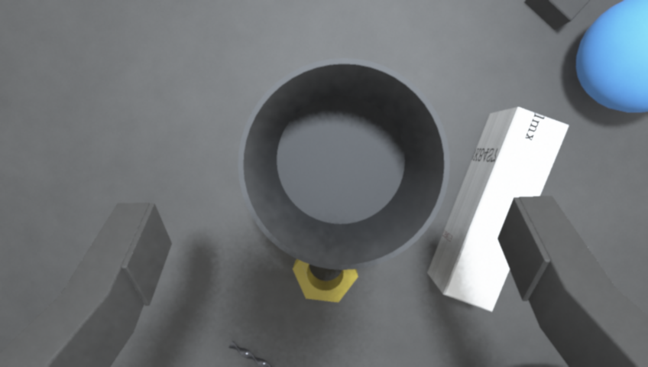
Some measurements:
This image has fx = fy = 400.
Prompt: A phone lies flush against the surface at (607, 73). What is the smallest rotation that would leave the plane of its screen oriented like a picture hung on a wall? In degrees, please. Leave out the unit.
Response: 24

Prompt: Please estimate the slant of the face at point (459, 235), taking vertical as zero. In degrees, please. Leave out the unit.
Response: 0

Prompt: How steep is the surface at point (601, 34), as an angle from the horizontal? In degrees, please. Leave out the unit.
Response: 76

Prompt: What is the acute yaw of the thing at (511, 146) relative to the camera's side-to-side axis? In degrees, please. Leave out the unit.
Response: 70

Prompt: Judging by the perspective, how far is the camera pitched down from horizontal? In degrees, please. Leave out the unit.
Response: 85

